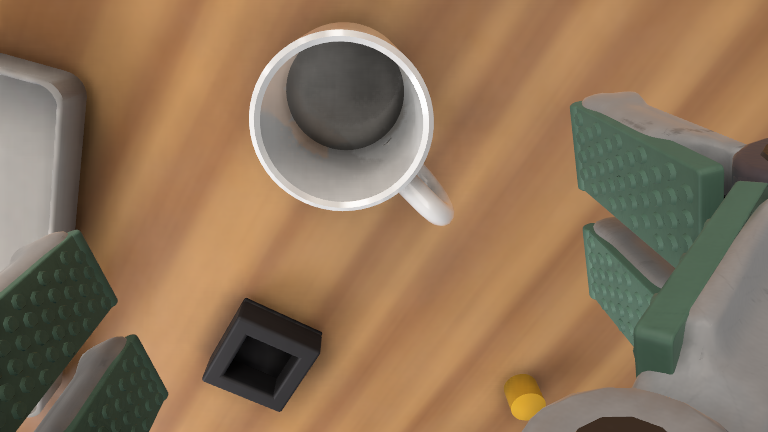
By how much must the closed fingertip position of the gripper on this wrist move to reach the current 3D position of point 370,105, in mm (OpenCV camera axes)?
(2, -66, 138)

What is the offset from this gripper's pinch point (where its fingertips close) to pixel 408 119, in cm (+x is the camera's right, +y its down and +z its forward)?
(2.0, -5.5, 11.5)

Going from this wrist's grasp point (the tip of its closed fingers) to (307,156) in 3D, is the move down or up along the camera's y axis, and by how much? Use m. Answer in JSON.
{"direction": "up", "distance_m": 0.039}

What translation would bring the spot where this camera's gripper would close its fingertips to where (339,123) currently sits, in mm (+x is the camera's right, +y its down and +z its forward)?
(-14, -58, 141)

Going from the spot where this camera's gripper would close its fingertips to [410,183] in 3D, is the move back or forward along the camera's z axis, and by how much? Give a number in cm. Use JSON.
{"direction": "forward", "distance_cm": 9.3}

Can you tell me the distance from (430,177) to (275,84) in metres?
0.087

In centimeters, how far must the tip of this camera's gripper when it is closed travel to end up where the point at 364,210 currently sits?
16.8

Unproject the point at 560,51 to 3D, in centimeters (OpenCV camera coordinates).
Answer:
(8.8, -8.2, 26.6)

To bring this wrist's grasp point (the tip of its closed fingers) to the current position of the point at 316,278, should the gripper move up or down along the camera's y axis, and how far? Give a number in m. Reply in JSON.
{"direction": "down", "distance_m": 0.025}

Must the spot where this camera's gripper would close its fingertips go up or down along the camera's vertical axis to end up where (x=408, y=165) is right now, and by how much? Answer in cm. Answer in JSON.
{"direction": "up", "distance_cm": 3.1}

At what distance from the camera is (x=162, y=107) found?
10.54 inches

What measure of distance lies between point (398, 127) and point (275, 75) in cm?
7.6

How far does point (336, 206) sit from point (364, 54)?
8.5 centimetres

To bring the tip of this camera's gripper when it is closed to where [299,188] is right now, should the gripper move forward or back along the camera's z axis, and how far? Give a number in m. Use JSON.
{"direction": "forward", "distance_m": 0.085}

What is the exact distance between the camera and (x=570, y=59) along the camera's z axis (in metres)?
0.268

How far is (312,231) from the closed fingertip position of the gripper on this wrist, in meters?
0.174

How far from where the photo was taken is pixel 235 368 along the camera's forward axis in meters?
0.321

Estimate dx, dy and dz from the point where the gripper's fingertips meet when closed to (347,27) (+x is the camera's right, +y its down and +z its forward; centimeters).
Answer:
(-0.6, -8.4, 7.7)

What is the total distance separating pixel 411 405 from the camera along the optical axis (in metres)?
0.354

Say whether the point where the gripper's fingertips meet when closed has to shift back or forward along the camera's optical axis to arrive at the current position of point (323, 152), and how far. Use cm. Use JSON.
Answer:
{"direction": "forward", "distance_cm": 13.6}
